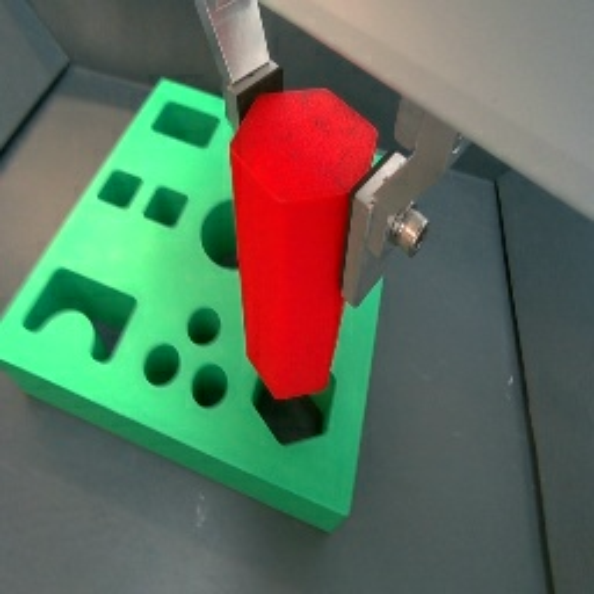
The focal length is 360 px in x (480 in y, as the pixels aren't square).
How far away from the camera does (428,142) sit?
0.098 m

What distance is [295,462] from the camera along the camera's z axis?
20.6 centimetres

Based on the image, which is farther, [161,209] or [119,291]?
[161,209]

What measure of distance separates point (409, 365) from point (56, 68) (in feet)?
1.439

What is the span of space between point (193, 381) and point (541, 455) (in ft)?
0.830

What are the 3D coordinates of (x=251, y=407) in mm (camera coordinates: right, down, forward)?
(-23, 50, 217)

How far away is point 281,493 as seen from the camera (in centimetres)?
20.8

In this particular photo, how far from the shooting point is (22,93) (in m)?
0.367

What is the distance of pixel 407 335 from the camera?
30.8 centimetres

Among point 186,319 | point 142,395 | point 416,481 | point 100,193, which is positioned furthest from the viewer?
point 100,193

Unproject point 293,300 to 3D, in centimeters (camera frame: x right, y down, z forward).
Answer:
(0.1, 0.1, 14.6)

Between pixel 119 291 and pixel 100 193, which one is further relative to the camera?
pixel 100 193

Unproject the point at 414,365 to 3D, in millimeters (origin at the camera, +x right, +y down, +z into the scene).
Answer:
(101, 42, 296)

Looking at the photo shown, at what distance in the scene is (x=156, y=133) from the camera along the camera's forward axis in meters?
0.309

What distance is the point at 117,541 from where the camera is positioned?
0.224 metres

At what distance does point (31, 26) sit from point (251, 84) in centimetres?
39.5

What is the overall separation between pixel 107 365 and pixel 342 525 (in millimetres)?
169

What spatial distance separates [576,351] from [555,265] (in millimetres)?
65

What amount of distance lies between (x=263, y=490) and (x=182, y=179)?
187 millimetres

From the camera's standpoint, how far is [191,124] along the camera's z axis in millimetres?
340

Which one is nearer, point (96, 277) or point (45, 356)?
point (45, 356)

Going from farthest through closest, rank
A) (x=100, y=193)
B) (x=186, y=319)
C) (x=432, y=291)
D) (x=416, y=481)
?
(x=432, y=291), (x=100, y=193), (x=416, y=481), (x=186, y=319)

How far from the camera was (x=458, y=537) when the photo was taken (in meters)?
0.245
